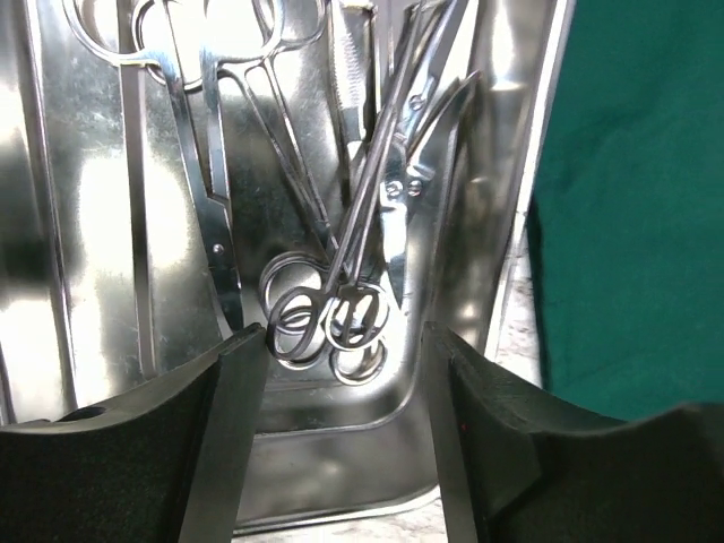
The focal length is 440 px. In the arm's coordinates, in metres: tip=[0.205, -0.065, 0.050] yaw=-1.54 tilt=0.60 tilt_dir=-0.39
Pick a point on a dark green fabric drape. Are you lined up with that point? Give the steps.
Dark green fabric drape: at (627, 225)
Spot straight below the gripper: (324, 296)
Gap right in the image ≈ 0.149 m
Gap up in the image ≈ 0.020 m
Image right, in the arm's axes = (cos(yaw), sin(yaw)) = (cos(-1.54), sin(-1.54)) = (0.031, -1.000)
Image up, in the arm's axes = (-sin(yaw), cos(yaw)) = (1.000, 0.031)
Move = gap right × image right + gap up × image up = 0.149 × (0.031, -1.000) + 0.020 × (1.000, 0.031) = (0.025, -0.148) m
Target = tip + move = (0.205, -0.065) + (0.025, -0.148) = (0.230, -0.213) m
Length of the move = √(0.025² + (-0.148)²) = 0.150 m
Lined up (within 0.02 m)? 0.150 ≥ 0.02, so no
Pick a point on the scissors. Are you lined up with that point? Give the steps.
Scissors: at (212, 206)
Spot straight below the gripper: (324, 296)
Gap right in the image ≈ -0.040 m
Gap up in the image ≈ 0.039 m
Image right, in the arm's axes = (cos(yaw), sin(yaw)) = (cos(-1.54), sin(-1.54)) = (0.031, -1.000)
Image up, in the arm's axes = (-sin(yaw), cos(yaw)) = (1.000, 0.031)
Move = gap right × image right + gap up × image up = -0.040 × (0.031, -1.000) + 0.039 × (1.000, 0.031) = (0.038, 0.041) m
Target = tip + move = (0.205, -0.065) + (0.038, 0.041) = (0.243, -0.024) m
Length of the move = √(0.038² + 0.041²) = 0.056 m
Lined up (within 0.02 m)? 0.056 ≥ 0.02, so no
